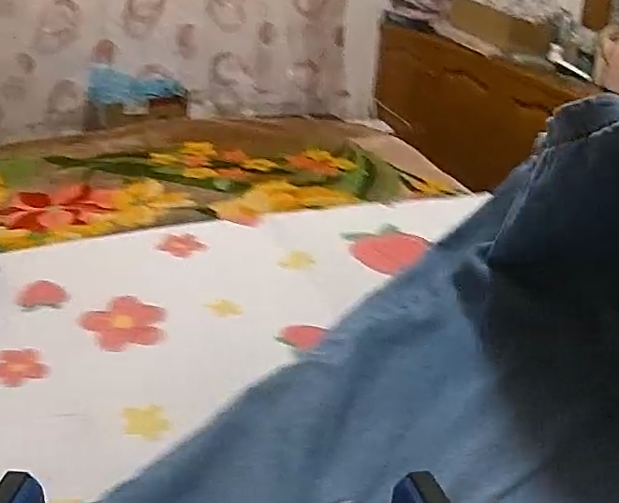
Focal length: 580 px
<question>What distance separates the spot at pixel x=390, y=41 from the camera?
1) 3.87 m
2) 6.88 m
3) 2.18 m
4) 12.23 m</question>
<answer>3) 2.18 m</answer>
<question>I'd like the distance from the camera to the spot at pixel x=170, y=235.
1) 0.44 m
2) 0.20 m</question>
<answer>1) 0.44 m</answer>
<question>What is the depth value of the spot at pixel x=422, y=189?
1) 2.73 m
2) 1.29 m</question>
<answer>2) 1.29 m</answer>
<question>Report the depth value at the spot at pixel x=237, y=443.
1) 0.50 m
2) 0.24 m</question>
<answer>2) 0.24 m</answer>
